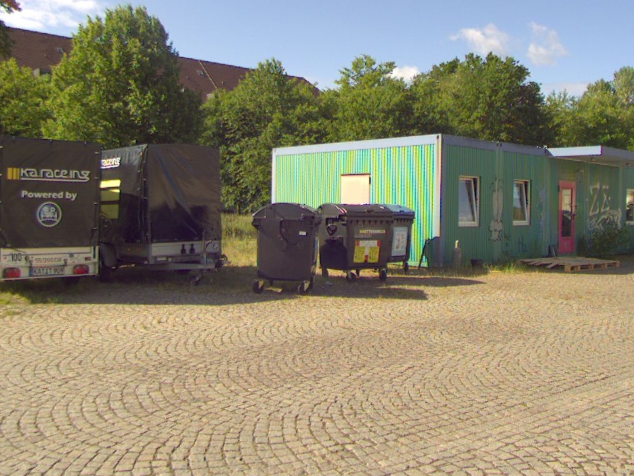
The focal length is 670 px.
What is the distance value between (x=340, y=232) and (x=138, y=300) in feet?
13.9

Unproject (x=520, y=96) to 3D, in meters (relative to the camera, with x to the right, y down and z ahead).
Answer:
(16.90, -11.31, 55.29)

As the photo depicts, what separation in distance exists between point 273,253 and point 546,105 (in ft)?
174

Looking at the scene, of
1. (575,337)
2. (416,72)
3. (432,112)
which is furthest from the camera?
(416,72)

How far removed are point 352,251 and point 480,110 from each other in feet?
161

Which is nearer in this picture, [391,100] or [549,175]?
[549,175]

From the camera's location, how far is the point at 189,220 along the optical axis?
11995 mm

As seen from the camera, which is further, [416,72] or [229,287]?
[416,72]

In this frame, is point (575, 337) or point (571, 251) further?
point (571, 251)

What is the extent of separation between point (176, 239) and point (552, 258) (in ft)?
32.0

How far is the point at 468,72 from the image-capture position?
54.7 metres

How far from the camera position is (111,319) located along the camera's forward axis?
322 inches

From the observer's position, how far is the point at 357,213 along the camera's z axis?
41.4 feet

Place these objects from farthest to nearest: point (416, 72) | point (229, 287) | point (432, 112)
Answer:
point (416, 72), point (432, 112), point (229, 287)

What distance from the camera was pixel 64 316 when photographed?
834 centimetres

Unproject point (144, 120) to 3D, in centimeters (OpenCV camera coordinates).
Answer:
(-963, -629, 3678)

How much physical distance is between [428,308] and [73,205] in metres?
5.58

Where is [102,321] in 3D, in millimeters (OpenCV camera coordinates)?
(-2561, 955, 7966)

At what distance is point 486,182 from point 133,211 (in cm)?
916

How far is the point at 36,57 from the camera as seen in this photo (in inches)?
2674

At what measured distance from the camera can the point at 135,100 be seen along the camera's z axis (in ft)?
116

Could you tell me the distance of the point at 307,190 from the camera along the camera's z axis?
60.5 feet

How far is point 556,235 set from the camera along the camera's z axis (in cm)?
1935
